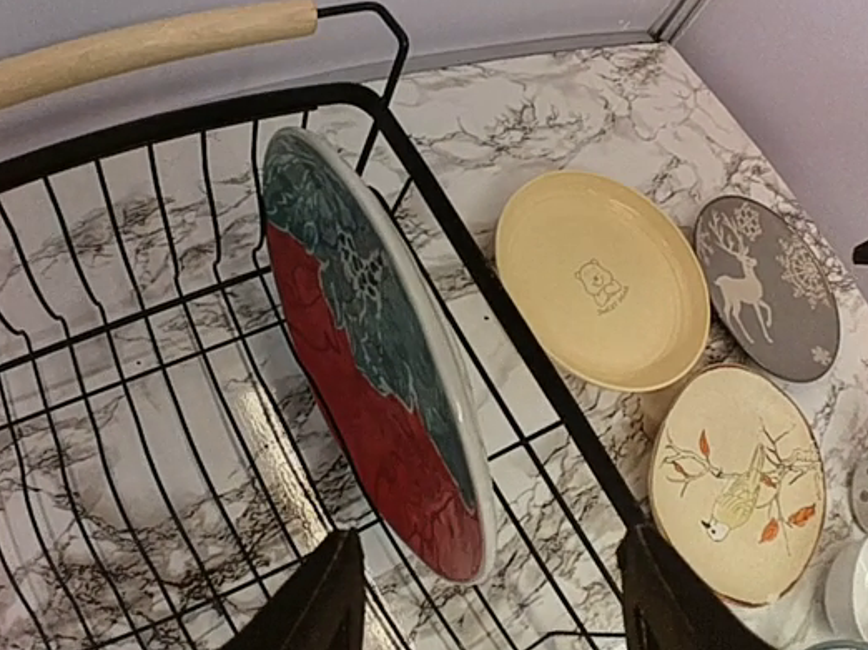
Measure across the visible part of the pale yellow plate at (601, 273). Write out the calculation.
Physical size ≈ 19.8 cm
Edge pixels: (538, 178), (674, 382)
Apparent size = √((674 − 538)² + (382 − 178)²) = 245 px
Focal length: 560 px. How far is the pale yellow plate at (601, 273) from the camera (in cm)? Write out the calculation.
Depth = focal length × physical size / apparent size = 560 × 19.8 / 245 = 45.3 cm
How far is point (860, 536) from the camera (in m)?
0.431
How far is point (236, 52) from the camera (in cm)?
40.8
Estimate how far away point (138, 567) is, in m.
0.245
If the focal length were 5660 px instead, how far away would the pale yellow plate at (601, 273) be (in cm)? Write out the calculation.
Depth = focal length × physical size / apparent size = 5660 × 19.8 / 245 = 457.4 cm
